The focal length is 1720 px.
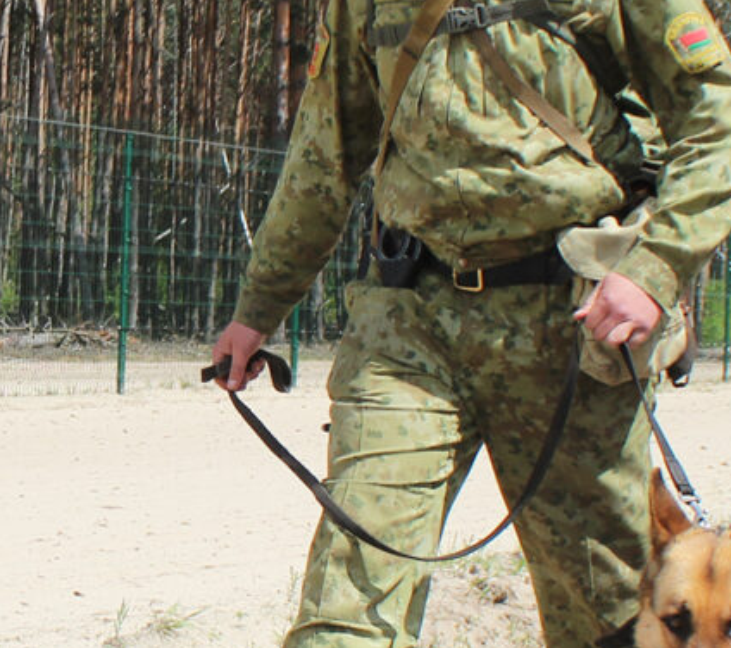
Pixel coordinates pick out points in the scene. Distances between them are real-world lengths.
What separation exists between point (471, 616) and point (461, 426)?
2925 mm

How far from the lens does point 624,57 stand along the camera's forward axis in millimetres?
3559

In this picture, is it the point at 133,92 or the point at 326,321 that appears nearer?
the point at 326,321

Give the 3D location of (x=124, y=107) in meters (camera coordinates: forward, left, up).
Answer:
(37.75, 5.28, 4.75)

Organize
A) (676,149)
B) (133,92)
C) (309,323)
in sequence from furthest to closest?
(133,92) > (309,323) > (676,149)

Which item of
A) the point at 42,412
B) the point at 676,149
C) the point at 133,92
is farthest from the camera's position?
the point at 133,92

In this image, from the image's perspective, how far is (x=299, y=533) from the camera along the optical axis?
8426 millimetres

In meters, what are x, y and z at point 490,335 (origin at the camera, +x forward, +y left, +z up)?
(3.56, -0.26, -0.02)

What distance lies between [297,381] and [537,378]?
1687 cm

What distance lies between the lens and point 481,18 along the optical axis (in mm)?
3482

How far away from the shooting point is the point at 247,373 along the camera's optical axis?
393cm

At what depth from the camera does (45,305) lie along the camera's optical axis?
16.4m

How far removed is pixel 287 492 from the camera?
32.5 feet

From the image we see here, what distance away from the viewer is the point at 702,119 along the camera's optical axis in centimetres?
344

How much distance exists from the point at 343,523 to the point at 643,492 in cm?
66

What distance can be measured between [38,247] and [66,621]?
1022 centimetres

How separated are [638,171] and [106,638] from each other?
9.50ft

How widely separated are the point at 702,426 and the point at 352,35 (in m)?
12.9

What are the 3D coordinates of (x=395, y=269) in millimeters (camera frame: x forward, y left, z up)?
(3656, -64, 116)

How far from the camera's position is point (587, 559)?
12.0 feet

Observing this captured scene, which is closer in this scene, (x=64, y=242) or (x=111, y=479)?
(x=111, y=479)

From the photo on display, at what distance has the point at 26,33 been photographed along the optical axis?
40.7 m
